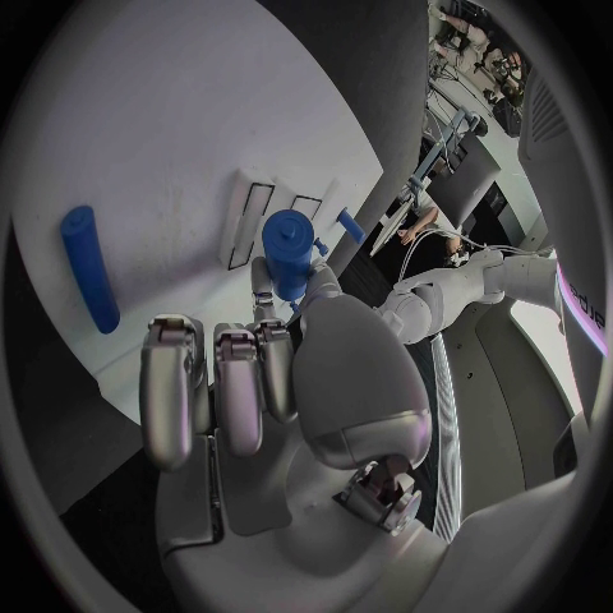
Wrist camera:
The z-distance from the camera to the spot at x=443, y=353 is 2058 mm.
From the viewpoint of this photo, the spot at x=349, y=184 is 194 mm away.
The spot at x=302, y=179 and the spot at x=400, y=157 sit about 316 mm from each other.
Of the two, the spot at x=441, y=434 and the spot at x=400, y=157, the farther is the spot at x=441, y=434.
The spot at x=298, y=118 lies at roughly 83 mm from the camera.
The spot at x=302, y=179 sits 129 mm from the camera.
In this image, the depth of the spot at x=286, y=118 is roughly 78 mm.
